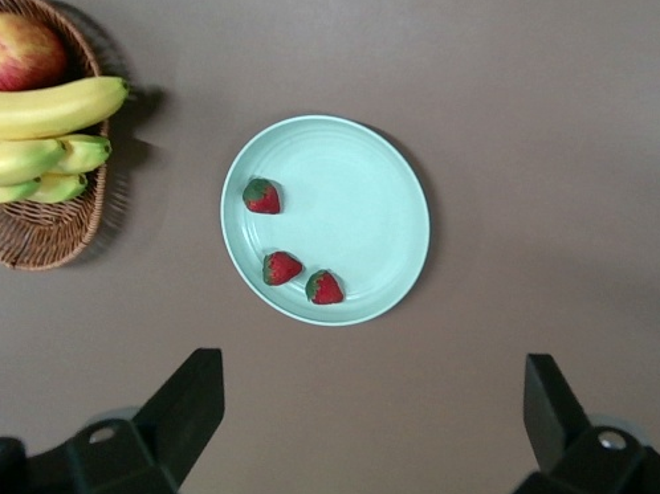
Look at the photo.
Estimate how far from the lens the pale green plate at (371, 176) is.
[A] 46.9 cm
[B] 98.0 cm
A
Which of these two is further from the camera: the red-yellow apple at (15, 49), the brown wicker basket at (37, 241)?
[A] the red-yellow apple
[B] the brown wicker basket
B
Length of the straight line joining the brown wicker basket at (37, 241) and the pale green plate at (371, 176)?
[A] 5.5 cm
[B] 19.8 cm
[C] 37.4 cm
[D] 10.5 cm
C
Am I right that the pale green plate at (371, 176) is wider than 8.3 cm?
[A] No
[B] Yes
B
